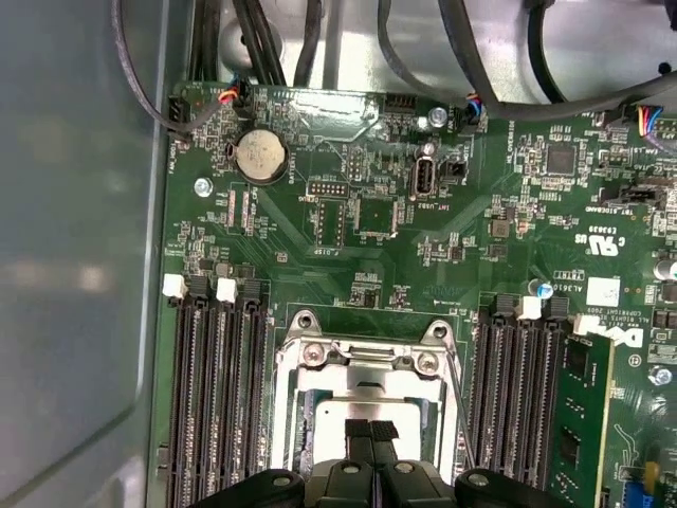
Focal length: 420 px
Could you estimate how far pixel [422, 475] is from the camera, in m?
~0.104 m
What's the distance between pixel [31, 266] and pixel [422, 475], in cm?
~11.3 cm
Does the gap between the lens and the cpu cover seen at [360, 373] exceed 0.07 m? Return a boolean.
True
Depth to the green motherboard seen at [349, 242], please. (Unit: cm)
~17.4 cm
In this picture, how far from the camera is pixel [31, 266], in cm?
~10.7 cm
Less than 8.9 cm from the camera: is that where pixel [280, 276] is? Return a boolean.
False
